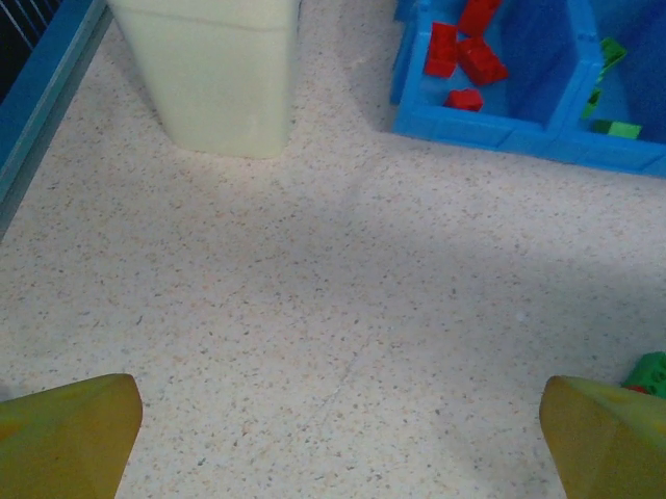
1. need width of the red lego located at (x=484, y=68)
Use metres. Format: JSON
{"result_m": 0.036}
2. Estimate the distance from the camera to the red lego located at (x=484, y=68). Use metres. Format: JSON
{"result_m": 0.451}
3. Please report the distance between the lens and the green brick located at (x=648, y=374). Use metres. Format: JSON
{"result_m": 0.337}
